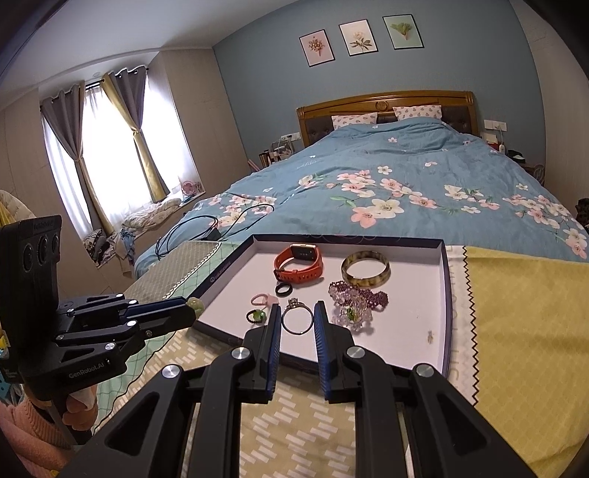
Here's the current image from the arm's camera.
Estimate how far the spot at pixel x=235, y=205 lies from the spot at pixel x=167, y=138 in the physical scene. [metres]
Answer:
1.994 meters
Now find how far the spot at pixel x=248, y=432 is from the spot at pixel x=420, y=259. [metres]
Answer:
0.275 meters
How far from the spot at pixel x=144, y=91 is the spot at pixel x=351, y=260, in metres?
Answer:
2.982 meters
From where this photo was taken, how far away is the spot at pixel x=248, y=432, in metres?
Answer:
0.136 meters
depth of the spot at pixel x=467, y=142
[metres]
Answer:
1.172 meters
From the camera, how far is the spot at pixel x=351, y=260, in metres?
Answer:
0.299 meters
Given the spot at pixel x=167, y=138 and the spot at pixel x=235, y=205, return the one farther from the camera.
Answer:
the spot at pixel x=167, y=138
